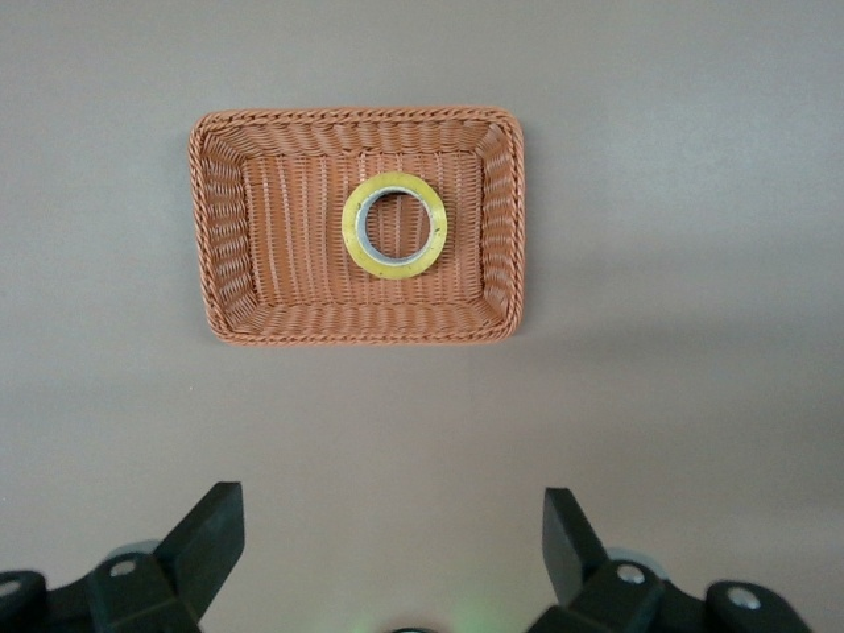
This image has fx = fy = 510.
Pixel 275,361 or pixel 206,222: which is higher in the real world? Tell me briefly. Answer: It's pixel 206,222.
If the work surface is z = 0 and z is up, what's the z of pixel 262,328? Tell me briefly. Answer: Its height is 1.6 inches.
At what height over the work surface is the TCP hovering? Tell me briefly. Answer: I'd estimate 18.0 inches.
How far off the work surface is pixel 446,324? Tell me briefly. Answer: Its height is 1.6 inches.
